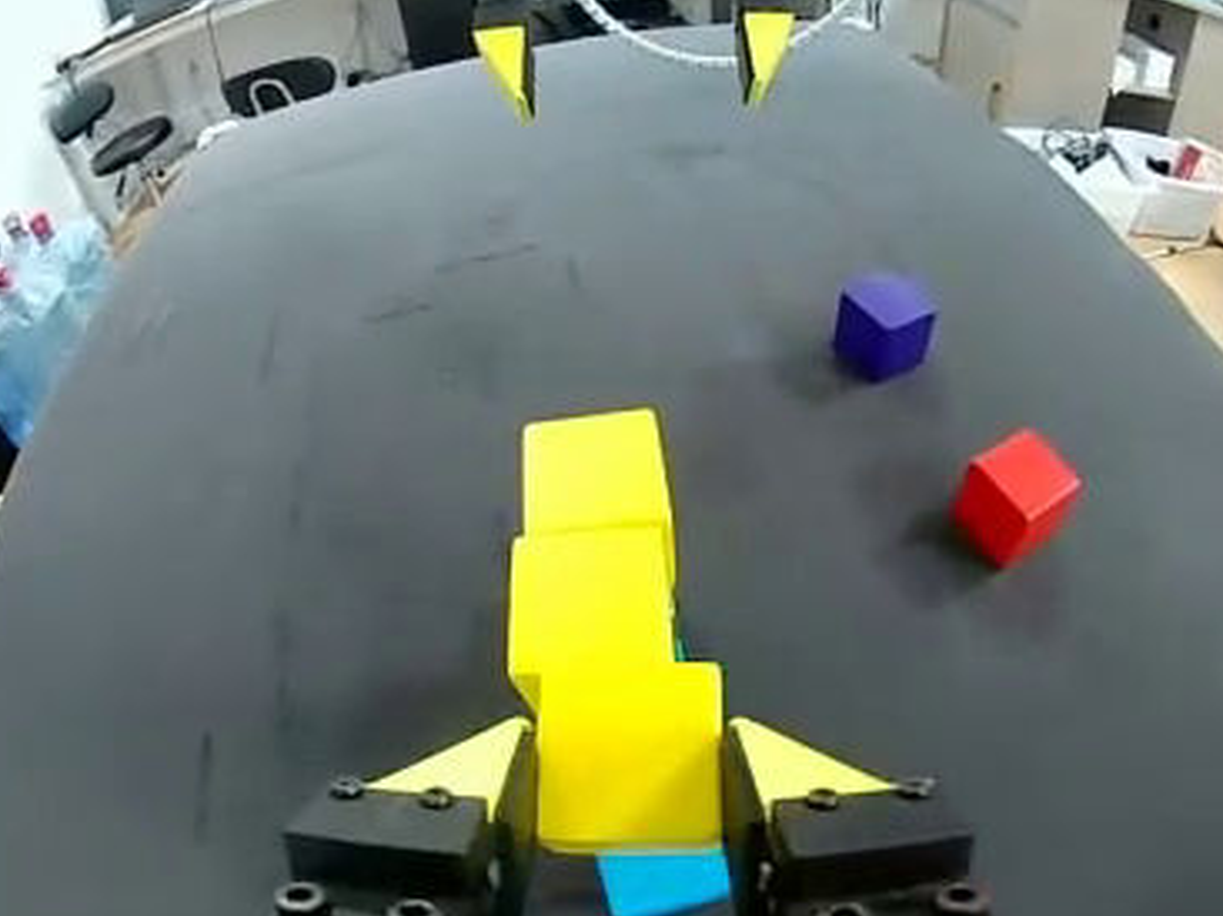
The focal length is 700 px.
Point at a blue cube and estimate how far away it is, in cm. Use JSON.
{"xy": [643, 884], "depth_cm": 14.6}
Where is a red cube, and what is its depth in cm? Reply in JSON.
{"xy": [1014, 499], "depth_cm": 20.5}
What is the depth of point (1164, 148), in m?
1.543
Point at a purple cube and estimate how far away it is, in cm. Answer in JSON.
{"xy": [887, 312], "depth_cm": 26.4}
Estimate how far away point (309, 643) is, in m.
0.225
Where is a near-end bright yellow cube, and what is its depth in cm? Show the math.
Pixel: (589, 590)
Edges: (508, 625), (668, 612)
Apparent size = √((668 − 508)² + (625 − 612)²) = 161 px
Actual size ≈ 3.0 cm
Distance from the camera = focal length × actual size / apparent size = 700 × 3.0 / 161 = 13.0 cm
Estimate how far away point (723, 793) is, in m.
0.102
